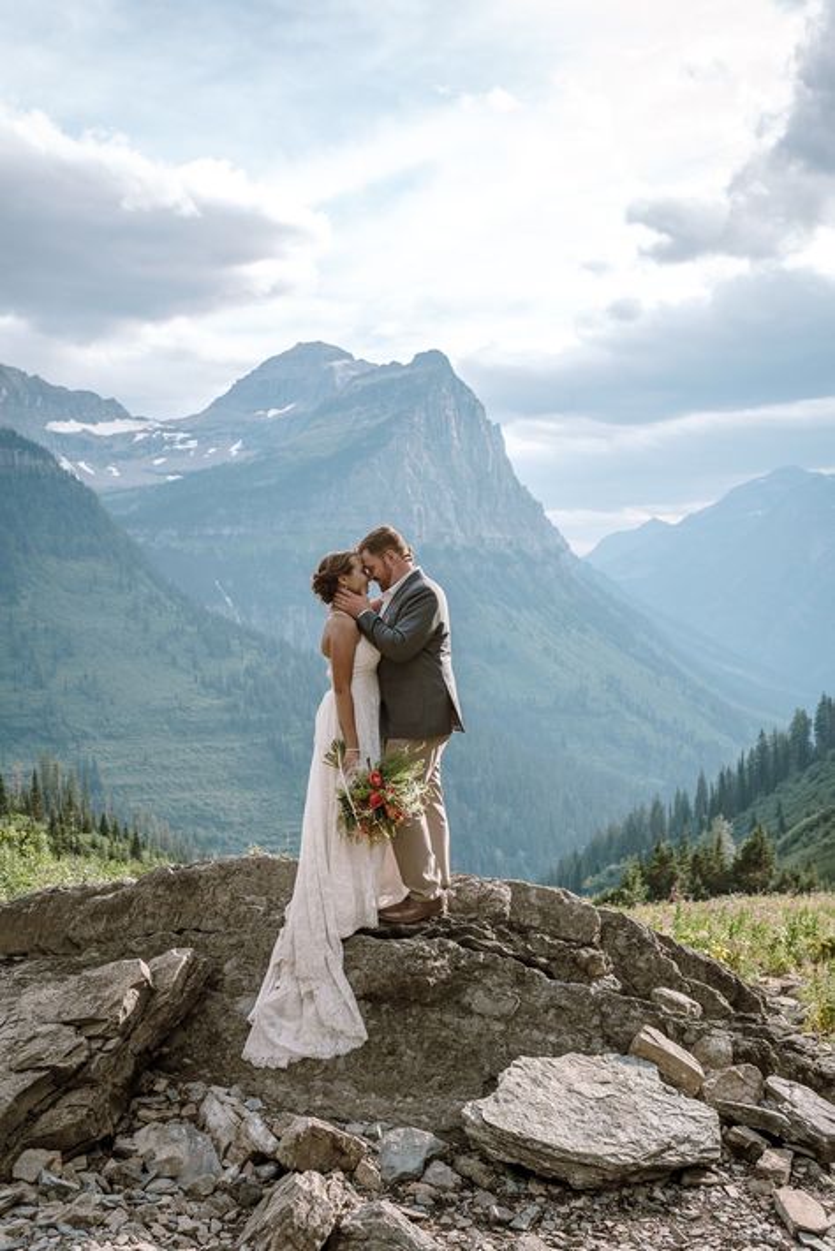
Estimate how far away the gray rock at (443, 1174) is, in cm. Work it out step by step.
Endpoints: (426, 1169), (460, 1186)
Actual span ≈ 30.7 cm
Apparent span = √((460 - 426)² + (1186 - 1169)²) = 38 px
Focal length ≈ 1070 px
Distance from the camera = focal length × actual span / apparent span = 1070 × 30.7 / 38 = 864.4 cm
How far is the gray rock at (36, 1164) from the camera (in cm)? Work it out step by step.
Endpoints: (12, 1166), (61, 1166)
Actual span ≈ 38.6 cm
Apparent span = 61 - 12 = 49 px
Distance from the camera = focal length × actual span / apparent span = 1070 × 38.6 / 49 = 842.9 cm
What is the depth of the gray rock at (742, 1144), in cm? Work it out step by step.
Endpoints: (722, 1132), (762, 1154)
Actual span ≈ 38.1 cm
Apparent span = √((762 - 722)² + (1154 - 1132)²) = 46 px
Distance from the camera = focal length × actual span / apparent span = 1070 × 38.1 / 46 = 886.2 cm
